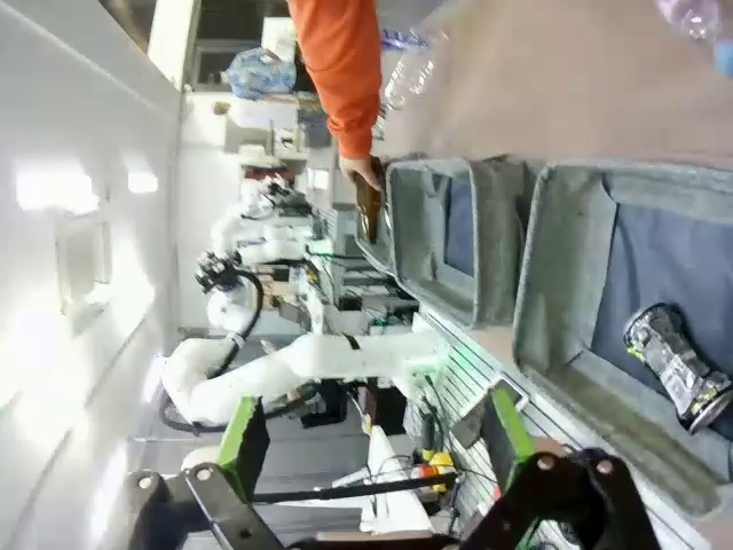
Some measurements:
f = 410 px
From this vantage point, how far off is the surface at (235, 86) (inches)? 142.5 in
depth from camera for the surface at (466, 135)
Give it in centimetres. 67.2 cm
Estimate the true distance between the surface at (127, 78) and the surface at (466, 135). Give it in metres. 3.849 m
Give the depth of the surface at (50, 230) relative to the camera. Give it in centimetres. 212.5 cm
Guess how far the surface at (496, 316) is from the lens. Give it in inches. 19.9 in
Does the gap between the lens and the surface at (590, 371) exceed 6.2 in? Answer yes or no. Yes
